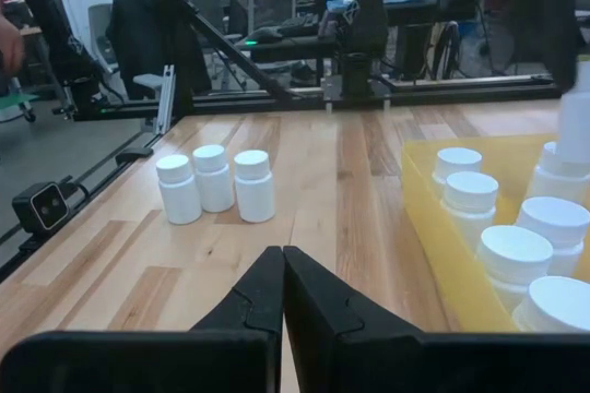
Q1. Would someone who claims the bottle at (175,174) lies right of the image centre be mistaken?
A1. yes

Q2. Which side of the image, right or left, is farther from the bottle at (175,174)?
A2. right

